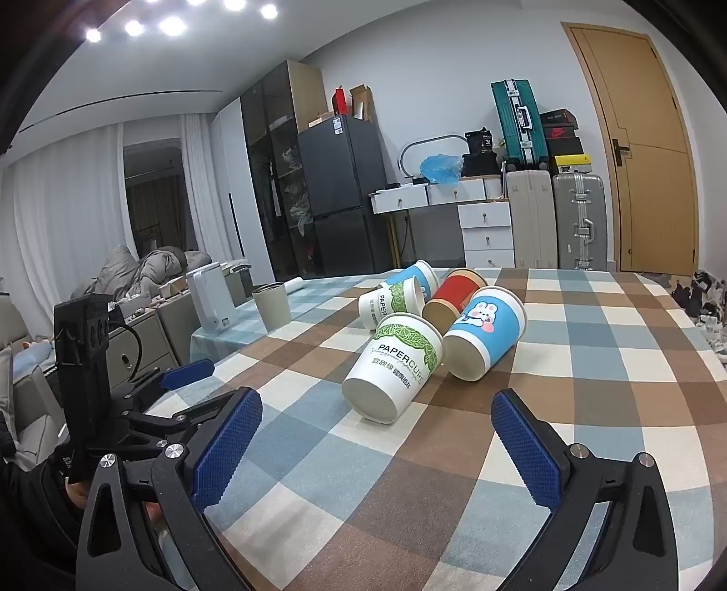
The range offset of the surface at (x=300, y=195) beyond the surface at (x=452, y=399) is 2.16 m.
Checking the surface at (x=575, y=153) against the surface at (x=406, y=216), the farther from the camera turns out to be the surface at (x=406, y=216).
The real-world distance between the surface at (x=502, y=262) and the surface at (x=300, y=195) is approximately 1.87 m.
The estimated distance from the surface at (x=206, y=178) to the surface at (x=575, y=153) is 3.68 m.
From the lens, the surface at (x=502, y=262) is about 1.70 m away.
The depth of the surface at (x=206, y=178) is 2.63 m.
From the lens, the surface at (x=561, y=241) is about 1.43 m away.
